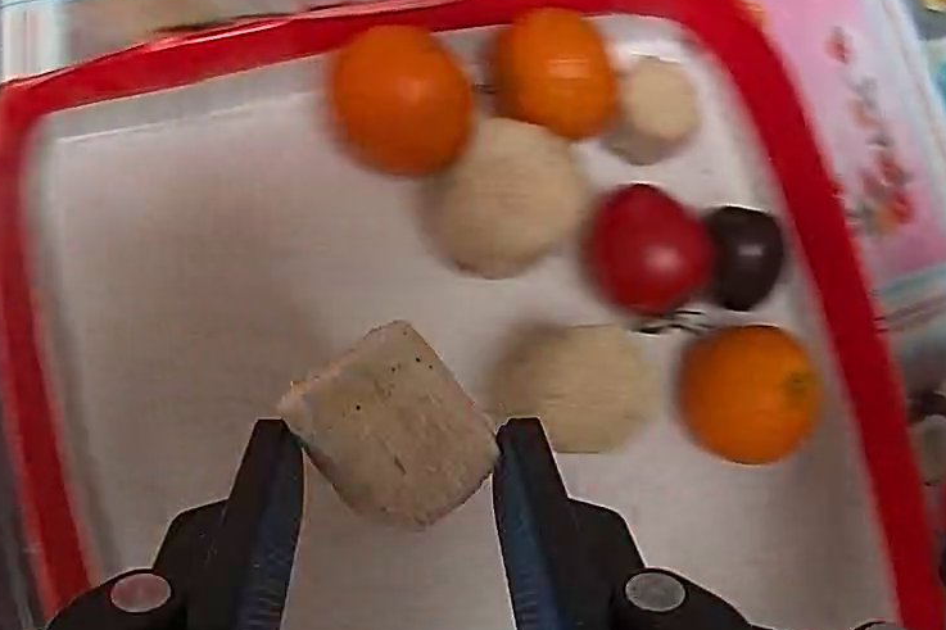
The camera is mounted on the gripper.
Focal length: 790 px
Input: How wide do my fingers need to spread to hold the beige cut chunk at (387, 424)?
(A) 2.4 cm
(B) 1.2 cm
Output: (A)
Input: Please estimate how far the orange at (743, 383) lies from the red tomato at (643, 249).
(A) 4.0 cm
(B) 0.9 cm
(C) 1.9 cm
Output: (A)
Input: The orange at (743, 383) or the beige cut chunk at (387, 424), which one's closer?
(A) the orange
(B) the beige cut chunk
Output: (B)
